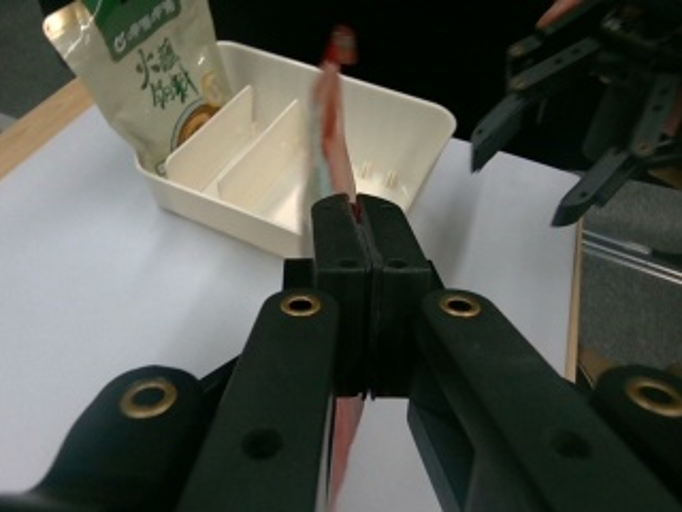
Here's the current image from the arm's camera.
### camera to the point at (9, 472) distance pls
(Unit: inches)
10.5 inches

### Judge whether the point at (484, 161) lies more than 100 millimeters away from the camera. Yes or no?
yes

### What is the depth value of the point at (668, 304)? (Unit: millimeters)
1224 millimeters

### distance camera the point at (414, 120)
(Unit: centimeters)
38.5 centimeters

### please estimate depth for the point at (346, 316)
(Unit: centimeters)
8.6 centimeters

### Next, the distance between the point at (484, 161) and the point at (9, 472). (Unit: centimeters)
33.2 centimeters

